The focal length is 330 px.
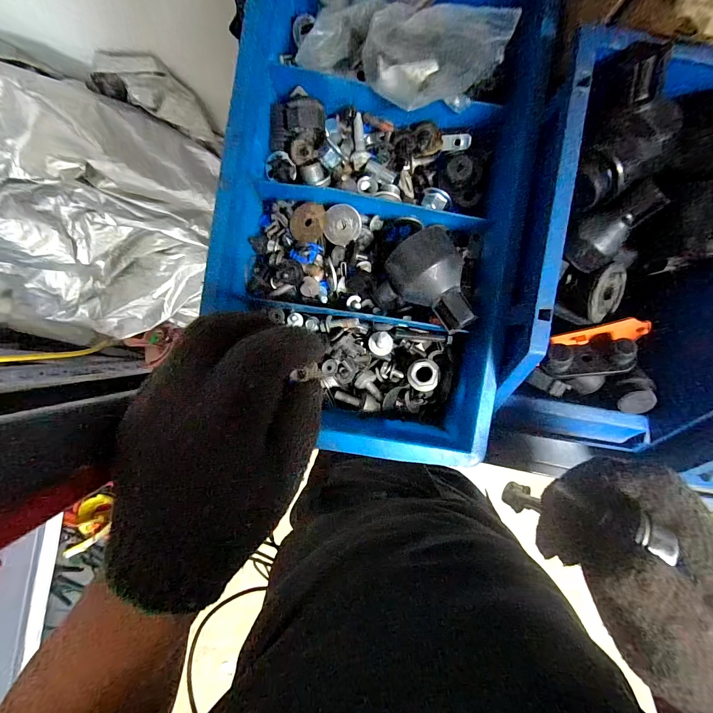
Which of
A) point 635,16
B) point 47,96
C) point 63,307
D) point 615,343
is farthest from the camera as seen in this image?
point 63,307

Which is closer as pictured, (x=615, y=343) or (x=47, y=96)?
(x=615, y=343)

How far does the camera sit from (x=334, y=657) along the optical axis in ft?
1.01

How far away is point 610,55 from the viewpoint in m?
0.19

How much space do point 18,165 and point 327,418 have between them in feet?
2.90

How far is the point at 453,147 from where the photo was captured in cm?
26.9

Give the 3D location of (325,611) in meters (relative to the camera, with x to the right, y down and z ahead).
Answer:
(-0.030, 0.252, 0.330)

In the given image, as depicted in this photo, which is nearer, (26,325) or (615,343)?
(615,343)

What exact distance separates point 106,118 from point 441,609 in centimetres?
94.7

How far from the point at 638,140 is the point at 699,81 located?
3.02 inches

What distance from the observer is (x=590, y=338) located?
0.849 ft

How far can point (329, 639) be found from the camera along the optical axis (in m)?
0.32

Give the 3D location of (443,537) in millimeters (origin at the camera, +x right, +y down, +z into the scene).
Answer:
(94, 194, 359)

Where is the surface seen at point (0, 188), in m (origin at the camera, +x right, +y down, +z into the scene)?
(-0.734, -0.346, 0.688)

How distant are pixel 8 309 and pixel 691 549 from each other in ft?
4.85

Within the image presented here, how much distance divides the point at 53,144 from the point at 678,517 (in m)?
1.02

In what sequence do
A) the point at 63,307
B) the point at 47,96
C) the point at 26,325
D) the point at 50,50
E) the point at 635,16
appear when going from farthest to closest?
the point at 26,325, the point at 63,307, the point at 50,50, the point at 47,96, the point at 635,16

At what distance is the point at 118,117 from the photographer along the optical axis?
2.129ft

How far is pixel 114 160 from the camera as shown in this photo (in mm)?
644

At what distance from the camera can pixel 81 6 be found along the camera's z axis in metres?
0.69

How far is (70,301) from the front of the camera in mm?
851

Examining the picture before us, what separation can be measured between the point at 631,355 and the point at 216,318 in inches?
11.13

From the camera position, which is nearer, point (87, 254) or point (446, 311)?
point (446, 311)
